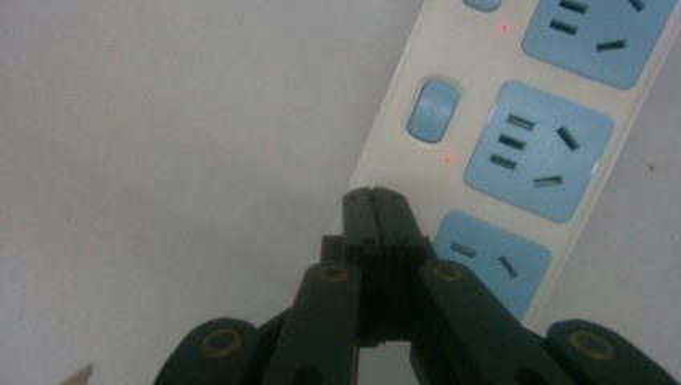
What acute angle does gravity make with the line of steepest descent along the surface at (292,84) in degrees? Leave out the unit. 90
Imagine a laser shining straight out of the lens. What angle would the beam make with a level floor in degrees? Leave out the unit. 84
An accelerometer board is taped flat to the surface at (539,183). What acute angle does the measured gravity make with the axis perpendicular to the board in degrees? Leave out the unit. 1
